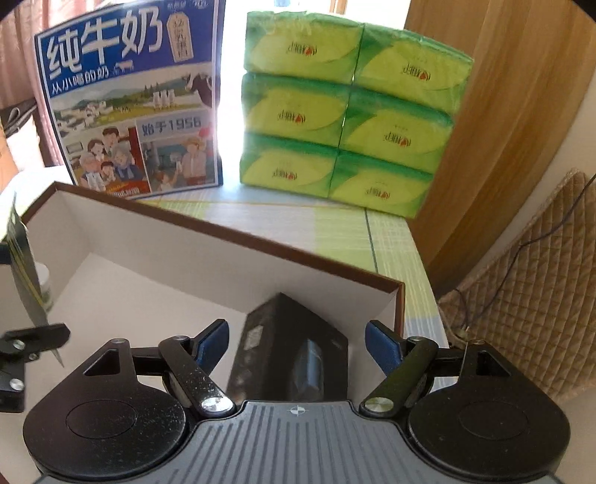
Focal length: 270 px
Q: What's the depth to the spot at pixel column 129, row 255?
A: Maybe 254 mm.
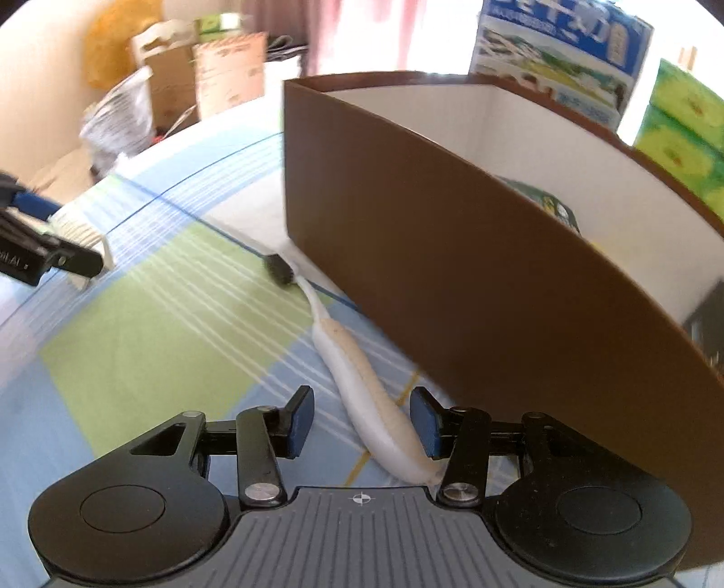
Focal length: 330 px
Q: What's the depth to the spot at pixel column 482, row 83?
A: Maybe 262 mm.
